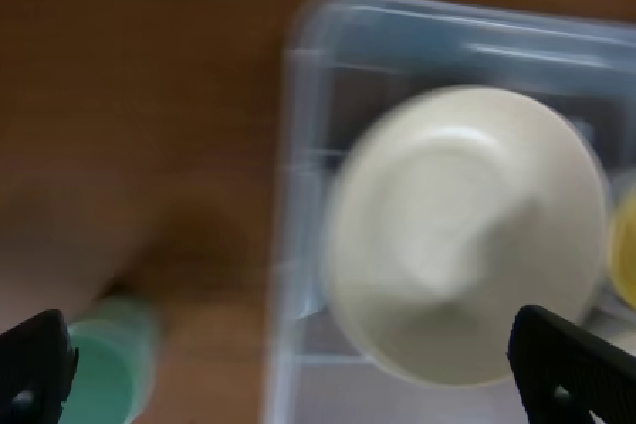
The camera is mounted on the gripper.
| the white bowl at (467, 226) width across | 8 in |
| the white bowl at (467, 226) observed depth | 14 in |
